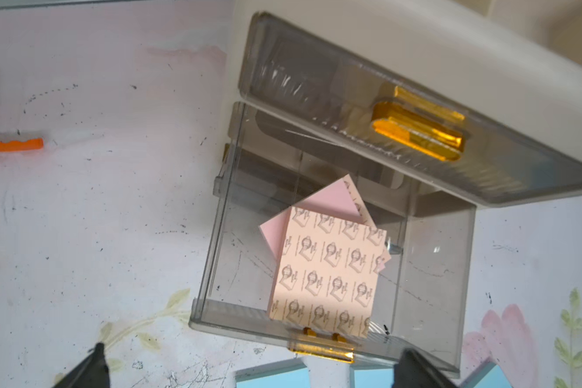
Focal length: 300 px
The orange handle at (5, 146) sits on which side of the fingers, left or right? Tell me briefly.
Left, I think.

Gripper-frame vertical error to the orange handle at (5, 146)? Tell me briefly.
Target offset 0.1 inches up.

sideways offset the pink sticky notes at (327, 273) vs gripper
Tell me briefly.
For the pink sticky notes at (327, 273): 2.2 inches right.

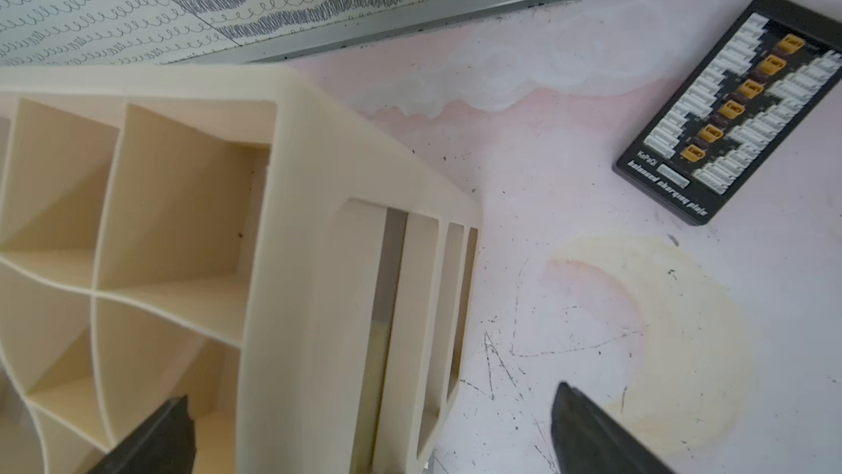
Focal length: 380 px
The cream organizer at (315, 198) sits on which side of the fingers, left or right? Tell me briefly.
Left, I think.

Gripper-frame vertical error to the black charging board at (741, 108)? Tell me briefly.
Target offset 1.0 inches up.

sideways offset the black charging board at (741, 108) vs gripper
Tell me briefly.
For the black charging board at (741, 108): 9.8 inches right.

